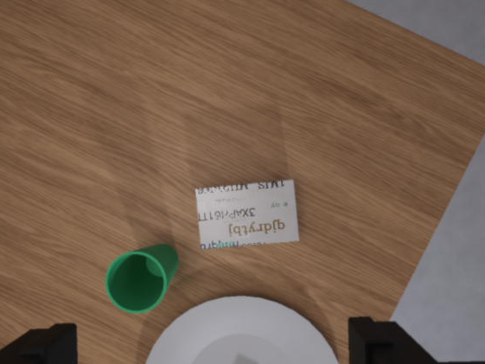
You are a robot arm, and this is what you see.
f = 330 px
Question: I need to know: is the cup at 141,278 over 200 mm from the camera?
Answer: yes

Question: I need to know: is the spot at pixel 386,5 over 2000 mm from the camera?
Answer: no

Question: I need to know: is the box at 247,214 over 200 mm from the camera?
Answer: yes

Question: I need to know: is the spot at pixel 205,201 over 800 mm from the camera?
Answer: no

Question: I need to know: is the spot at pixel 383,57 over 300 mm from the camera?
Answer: yes

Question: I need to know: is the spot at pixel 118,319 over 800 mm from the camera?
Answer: no

